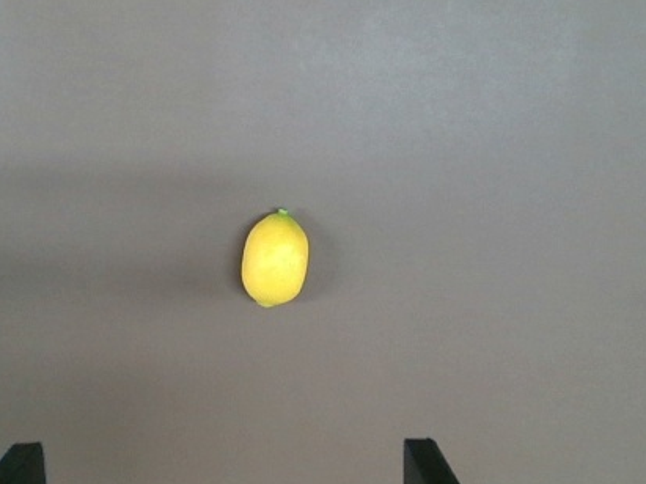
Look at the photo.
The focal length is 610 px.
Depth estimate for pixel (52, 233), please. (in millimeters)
590 millimeters
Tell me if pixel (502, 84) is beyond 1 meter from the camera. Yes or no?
no
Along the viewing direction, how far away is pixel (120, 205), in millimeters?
587 millimeters
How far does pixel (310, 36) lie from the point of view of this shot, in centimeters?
56.0 centimeters
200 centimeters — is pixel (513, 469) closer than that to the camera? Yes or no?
yes
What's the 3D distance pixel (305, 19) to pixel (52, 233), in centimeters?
32.4 centimeters
